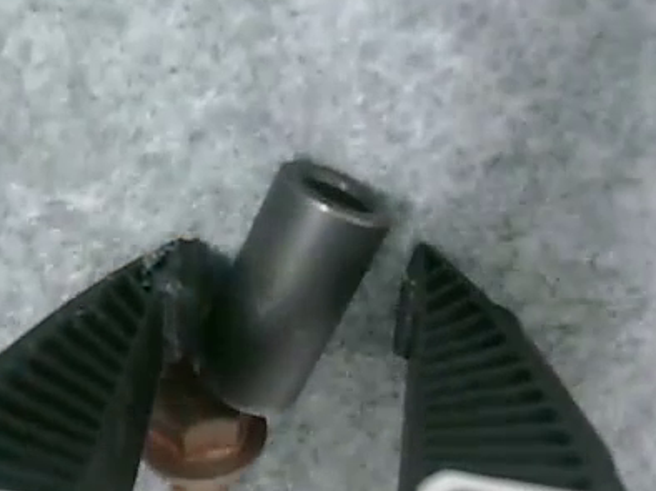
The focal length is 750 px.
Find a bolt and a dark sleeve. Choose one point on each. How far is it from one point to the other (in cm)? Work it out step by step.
Bolt: at (202, 436), depth ≈ 11.1 cm
Dark sleeve: at (293, 297), depth ≈ 10.5 cm
Difference across the image ≈ 2.6 cm
Depth difference = 11.1 − 10.5 = 0.6 cm
Total distance = √(difference across the image² + depth difference²) = √(2.6² + 0.6²) = 2.7 cm
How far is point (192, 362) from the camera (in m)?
0.115
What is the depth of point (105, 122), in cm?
11.0
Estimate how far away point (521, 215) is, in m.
0.121
